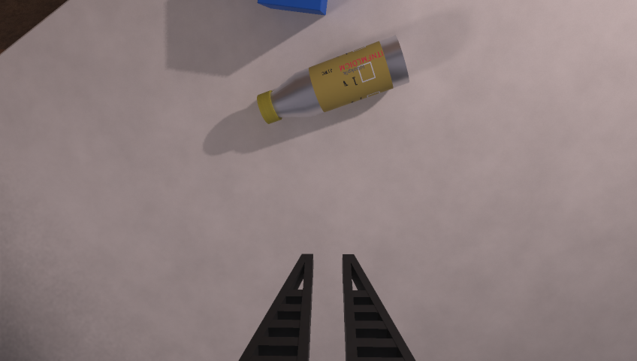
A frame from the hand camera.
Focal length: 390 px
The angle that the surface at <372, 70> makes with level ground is 3°.
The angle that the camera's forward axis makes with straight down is 20°.
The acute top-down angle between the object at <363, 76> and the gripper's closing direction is 20°.
